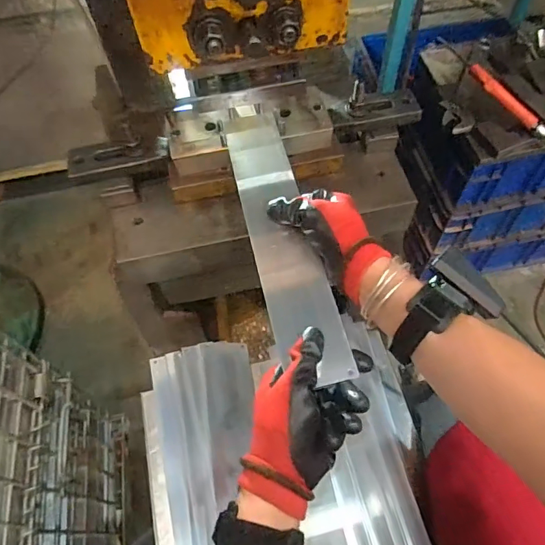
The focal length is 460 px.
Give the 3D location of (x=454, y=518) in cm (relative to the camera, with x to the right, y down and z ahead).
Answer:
(18.2, 24.5, 46.0)

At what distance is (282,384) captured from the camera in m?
0.360

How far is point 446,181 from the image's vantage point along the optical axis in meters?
0.959

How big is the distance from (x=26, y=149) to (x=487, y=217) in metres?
1.309

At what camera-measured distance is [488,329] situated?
347 millimetres

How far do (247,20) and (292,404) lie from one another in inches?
11.74

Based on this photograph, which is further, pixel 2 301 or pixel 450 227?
pixel 2 301

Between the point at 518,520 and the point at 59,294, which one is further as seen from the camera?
the point at 59,294

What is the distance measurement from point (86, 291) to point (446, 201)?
957 millimetres

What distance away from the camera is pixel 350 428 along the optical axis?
35.3 cm

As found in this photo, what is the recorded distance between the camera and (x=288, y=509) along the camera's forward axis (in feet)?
1.113

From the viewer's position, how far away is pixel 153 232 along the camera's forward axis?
54.7 cm

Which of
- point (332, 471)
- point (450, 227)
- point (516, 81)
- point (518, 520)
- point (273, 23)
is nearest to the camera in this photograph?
point (273, 23)

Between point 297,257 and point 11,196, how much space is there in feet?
4.254

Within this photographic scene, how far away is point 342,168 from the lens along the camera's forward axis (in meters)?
0.554

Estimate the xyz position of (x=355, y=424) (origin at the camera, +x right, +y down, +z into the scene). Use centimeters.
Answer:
(6.3, 11.5, 35.3)

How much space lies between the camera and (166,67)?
1.253ft

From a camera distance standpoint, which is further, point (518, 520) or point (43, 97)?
point (43, 97)

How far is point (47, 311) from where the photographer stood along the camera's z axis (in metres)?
1.270

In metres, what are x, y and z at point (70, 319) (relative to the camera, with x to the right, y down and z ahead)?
(-0.533, 0.123, 1.257)

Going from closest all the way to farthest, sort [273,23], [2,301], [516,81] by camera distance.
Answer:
1. [273,23]
2. [516,81]
3. [2,301]

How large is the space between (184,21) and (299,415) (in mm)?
310

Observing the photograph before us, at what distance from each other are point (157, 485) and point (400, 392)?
1.024 ft
